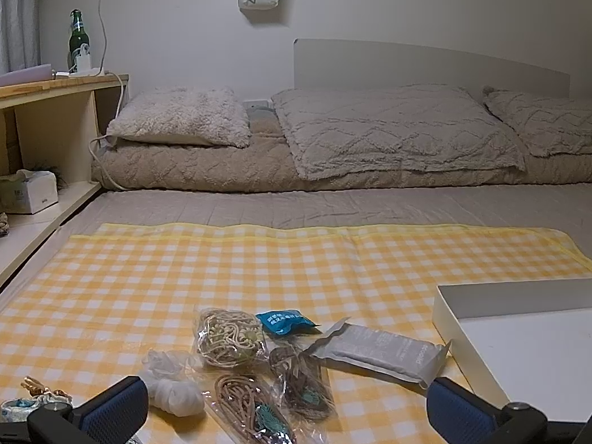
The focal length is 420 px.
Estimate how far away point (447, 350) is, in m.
0.43
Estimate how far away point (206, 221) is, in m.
0.84
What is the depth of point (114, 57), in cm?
119.7
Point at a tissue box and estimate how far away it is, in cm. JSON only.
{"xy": [25, 192], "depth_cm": 78.0}
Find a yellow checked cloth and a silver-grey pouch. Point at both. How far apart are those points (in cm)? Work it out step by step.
Yellow checked cloth: at (123, 291), depth: about 57.5 cm
Silver-grey pouch: at (409, 360), depth: about 42.3 cm
Offset across the image: about 36.9 cm
Depth offset = 57.5 - 42.3 = 15.2 cm
Straight-line distance = sqrt(offset across the image^2 + depth offset^2) = sqrt(36.9^2 + 15.2^2) = 39.9 cm
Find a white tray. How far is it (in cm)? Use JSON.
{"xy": [554, 345], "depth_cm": 45.1}
